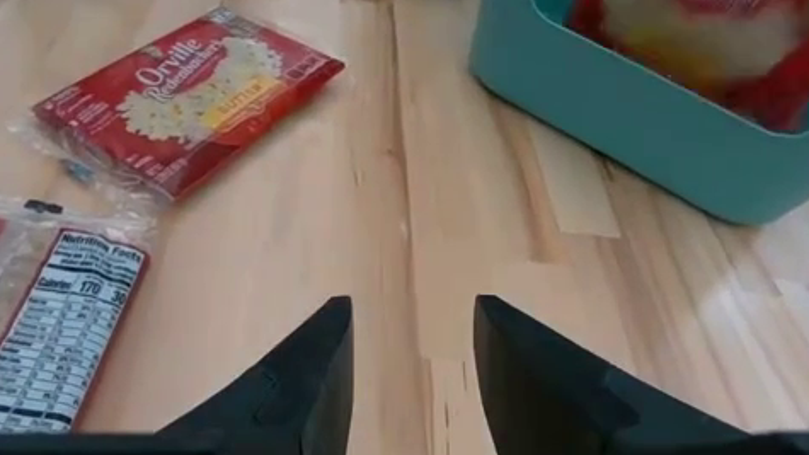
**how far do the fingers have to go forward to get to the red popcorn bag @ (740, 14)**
24.9 cm

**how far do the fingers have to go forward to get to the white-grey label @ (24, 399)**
7.0 cm

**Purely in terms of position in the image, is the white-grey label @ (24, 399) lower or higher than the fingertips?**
lower

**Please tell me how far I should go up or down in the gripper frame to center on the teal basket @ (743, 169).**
down 3.0 cm

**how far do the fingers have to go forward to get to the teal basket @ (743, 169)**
22.1 cm

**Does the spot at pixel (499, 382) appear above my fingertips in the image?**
no

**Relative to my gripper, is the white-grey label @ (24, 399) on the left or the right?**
left

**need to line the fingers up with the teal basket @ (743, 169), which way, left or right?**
right

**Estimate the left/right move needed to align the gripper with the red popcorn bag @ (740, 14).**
right 20.8 cm

